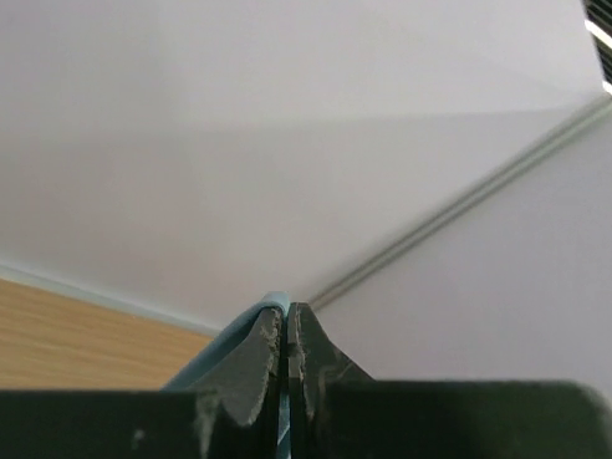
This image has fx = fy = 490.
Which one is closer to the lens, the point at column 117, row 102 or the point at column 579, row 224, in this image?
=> the point at column 117, row 102
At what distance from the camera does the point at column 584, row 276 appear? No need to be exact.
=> approx. 85 centimetres
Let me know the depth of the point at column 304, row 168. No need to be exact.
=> approx. 84 centimetres
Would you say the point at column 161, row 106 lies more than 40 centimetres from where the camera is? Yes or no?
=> yes
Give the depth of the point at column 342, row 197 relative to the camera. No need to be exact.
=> approx. 93 centimetres
